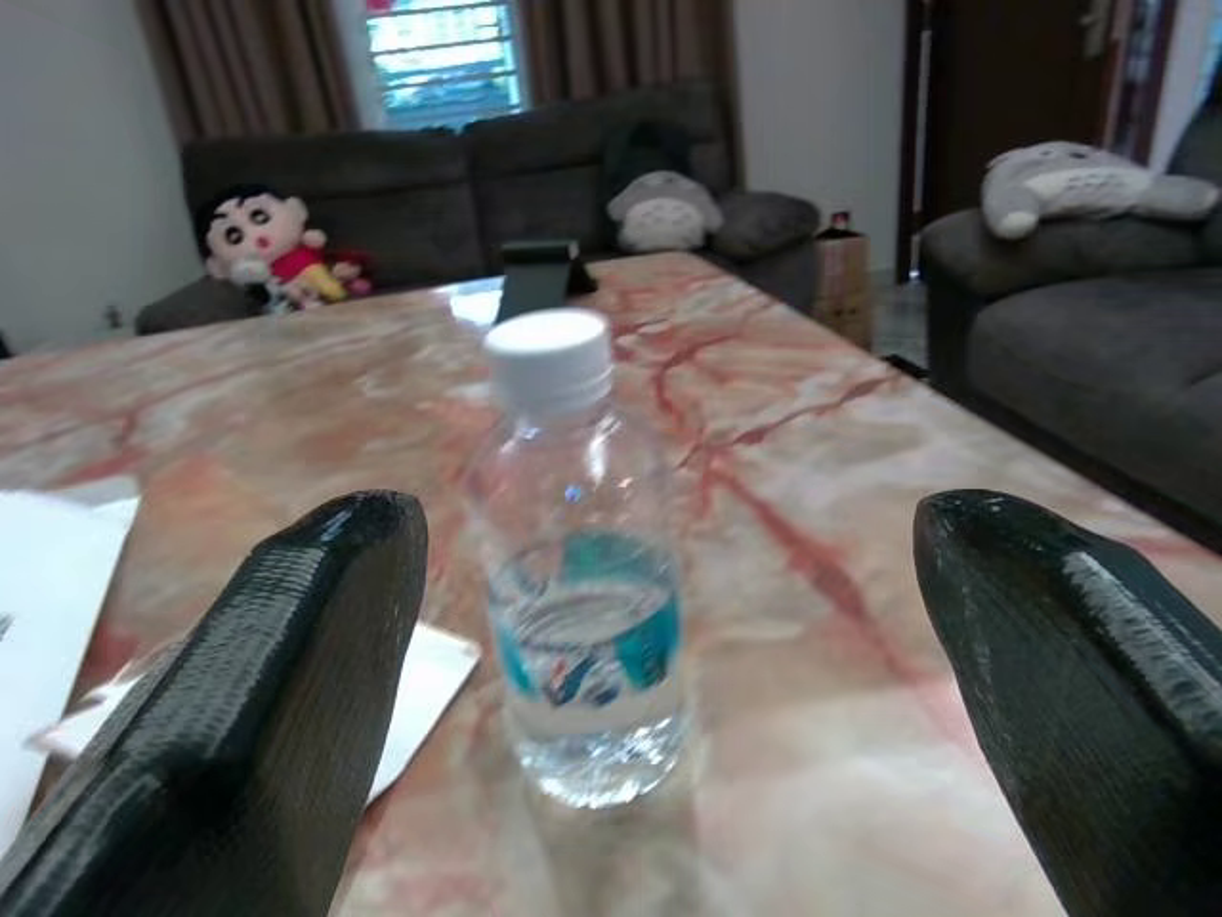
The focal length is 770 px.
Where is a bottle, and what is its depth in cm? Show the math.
Position in the image: (566, 486)
Opposite edges: (487, 573), (670, 542)
Apparent span = √((670 − 487)² + (573 − 542)²) = 186 px
Real span ≈ 4.8 cm
Depth = focal length × real span / apparent span = 770 × 4.8 / 186 = 19.9 cm
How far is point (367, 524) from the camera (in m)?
0.084
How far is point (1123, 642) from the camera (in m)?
0.064
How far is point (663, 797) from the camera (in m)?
0.223
